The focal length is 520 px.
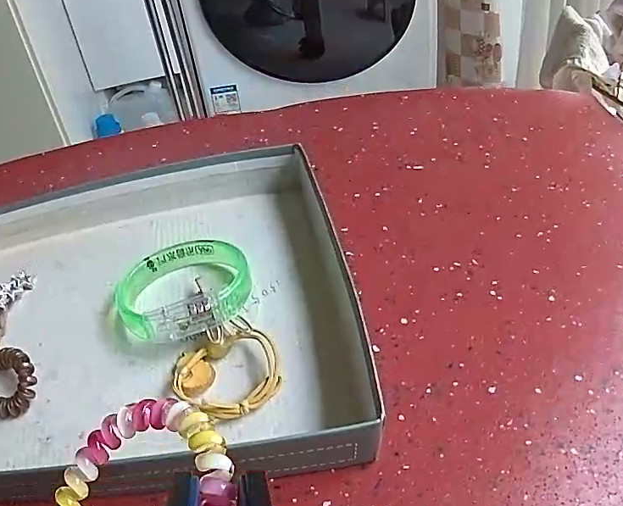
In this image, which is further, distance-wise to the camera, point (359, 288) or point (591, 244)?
point (591, 244)

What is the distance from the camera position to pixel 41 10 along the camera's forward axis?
91.5 cm

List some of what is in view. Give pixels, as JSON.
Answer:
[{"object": "pink-and-yellow beaded bracelet", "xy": [143, 424]}]

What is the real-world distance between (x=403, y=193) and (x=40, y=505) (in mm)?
294

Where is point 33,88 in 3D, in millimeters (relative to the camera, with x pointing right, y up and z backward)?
(-511, 343, -873)

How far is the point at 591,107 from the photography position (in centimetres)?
46.5

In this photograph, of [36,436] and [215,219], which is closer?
[36,436]

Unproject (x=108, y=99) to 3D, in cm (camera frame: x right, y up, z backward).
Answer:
(-50.3, 41.9, -125.0)

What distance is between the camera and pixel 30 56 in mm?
829

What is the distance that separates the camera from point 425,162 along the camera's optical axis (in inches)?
15.20

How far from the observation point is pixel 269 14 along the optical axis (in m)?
1.132

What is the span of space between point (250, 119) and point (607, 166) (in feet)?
1.016

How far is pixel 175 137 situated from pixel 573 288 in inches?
13.22

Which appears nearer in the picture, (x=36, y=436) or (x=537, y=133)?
(x=36, y=436)

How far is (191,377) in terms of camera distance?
240mm

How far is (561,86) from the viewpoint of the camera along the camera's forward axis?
759 millimetres

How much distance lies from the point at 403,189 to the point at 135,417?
0.887 feet

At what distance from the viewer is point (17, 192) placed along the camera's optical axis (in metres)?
0.409
